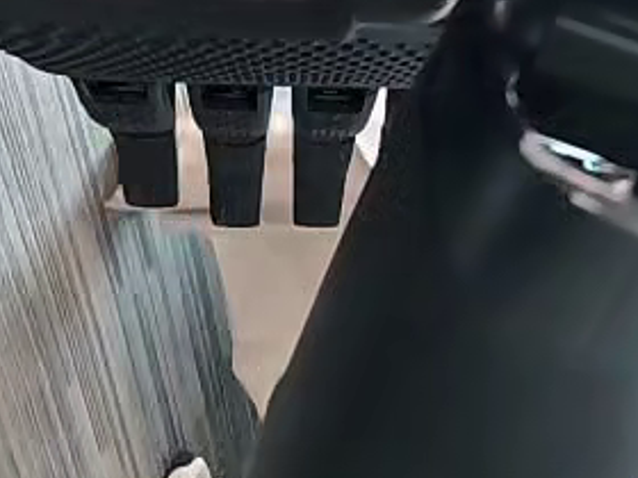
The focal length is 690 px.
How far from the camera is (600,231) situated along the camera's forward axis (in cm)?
7.3

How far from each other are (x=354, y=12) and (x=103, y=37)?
0.04 meters

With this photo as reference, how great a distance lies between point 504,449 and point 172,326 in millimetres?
1249

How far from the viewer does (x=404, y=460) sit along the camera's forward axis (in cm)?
8.3

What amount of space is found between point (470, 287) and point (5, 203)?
978mm

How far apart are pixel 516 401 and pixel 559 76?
3.6 centimetres

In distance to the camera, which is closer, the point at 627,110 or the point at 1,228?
the point at 627,110

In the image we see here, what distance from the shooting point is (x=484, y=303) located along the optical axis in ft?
0.25

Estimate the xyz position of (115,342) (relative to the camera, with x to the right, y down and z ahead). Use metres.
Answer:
(-0.342, 0.173, 1.154)

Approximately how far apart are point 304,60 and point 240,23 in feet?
0.07

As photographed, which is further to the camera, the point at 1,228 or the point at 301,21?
the point at 1,228

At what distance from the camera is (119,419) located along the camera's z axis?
1.18 metres

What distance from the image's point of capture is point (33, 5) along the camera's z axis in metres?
0.08

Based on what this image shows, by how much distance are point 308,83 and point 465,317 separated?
0.05m

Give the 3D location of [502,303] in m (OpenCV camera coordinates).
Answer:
(0.020, 0.007, 0.076)

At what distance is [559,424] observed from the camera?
79 mm

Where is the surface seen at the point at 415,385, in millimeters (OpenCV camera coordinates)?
(11, 17, 79)

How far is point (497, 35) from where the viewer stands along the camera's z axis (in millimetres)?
76

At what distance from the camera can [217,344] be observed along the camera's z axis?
141.8 cm

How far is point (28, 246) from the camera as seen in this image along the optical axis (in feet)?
3.22
